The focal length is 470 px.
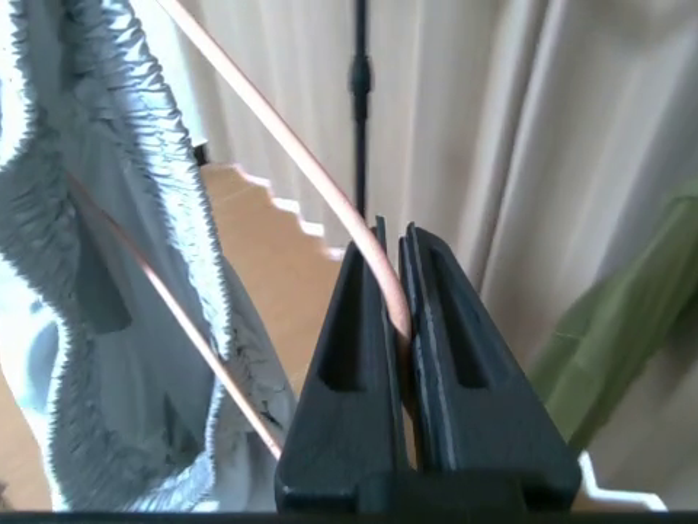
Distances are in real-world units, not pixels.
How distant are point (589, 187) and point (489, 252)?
0.993 ft

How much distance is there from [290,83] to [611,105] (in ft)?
2.18

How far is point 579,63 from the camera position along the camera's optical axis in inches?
23.30

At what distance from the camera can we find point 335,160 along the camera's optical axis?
1.19 meters

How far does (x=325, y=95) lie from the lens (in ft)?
3.41

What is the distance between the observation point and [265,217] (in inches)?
66.57

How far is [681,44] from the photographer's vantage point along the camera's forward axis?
0.53 m

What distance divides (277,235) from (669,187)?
1.21 meters

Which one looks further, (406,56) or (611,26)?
(406,56)

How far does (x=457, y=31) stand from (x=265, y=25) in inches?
21.69

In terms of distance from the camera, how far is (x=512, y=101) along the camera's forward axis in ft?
2.44

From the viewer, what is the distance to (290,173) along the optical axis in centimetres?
140.2

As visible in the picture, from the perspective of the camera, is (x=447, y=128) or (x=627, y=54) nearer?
(x=627, y=54)

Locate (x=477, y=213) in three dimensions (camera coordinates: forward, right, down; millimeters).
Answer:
(912, 250, -94)

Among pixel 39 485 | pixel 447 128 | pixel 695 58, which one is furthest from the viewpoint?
pixel 39 485

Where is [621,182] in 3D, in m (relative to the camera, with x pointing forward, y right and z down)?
(0.670, 0.393, -0.114)

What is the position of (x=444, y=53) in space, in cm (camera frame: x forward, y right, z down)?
(68.6, 13.9, -30.4)

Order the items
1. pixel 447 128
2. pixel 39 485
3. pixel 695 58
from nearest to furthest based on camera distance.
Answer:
pixel 695 58 → pixel 447 128 → pixel 39 485

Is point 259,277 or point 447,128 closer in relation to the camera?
point 447,128

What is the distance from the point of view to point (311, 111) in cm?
108.1

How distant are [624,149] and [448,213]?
0.34m

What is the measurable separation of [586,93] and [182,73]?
1.22 m

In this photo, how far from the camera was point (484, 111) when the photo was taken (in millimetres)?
756
